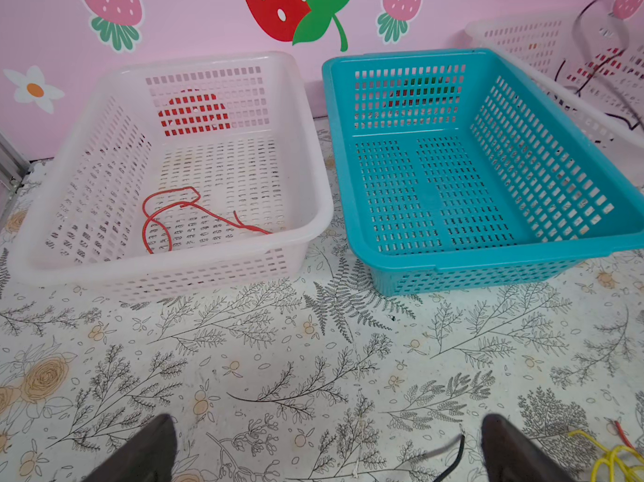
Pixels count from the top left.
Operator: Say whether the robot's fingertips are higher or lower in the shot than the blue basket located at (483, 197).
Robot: lower
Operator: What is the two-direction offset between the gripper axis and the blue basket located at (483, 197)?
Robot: right 21 centimeters, down 4 centimeters
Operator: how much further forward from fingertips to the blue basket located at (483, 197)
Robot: 35 centimeters
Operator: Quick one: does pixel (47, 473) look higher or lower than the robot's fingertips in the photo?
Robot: lower
